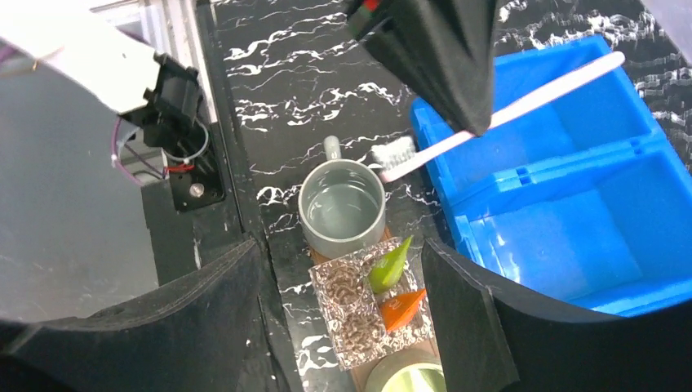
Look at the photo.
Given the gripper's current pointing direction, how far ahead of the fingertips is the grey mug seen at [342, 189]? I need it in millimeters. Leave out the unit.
216
